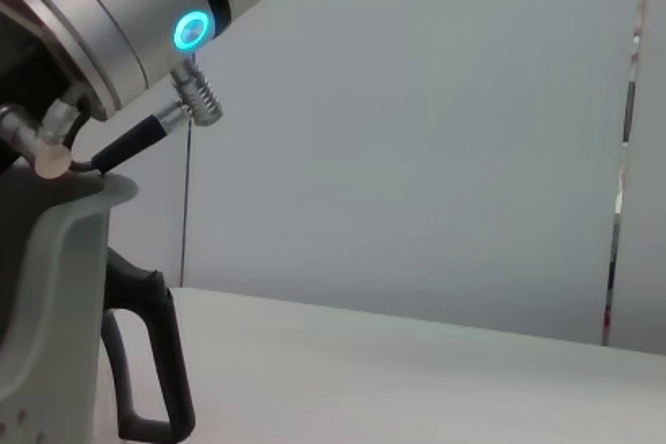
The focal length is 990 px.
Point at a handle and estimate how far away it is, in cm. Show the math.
Position in the image: (134, 290)
Edges: (127, 262), (160, 443)
Apparent size = √((160 - 127)² + (443 - 262)²) = 184 px
Real size ≈ 10.0 cm
Distance from the camera = focal length × real size / apparent size = 990 × 10.0 / 184 = 53.8 cm
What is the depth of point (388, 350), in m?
0.76
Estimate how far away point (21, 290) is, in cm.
24.9
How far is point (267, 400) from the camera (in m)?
0.64
